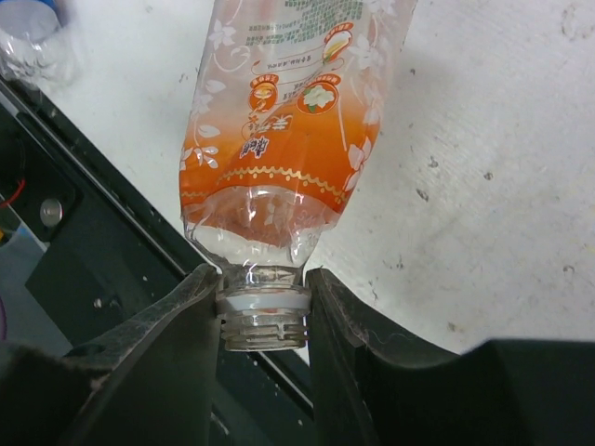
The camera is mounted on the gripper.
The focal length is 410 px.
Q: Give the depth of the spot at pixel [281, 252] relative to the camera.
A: About 118 millimetres.
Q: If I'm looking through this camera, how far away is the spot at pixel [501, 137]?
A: About 287 millimetres.
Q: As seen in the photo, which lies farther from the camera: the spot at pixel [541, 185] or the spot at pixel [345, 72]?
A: The spot at pixel [541, 185].
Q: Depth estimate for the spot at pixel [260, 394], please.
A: About 330 millimetres.
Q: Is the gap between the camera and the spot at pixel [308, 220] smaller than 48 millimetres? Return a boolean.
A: False
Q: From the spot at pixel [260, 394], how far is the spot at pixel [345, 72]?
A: About 283 millimetres.
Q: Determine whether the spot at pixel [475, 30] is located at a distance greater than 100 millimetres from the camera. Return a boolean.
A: True
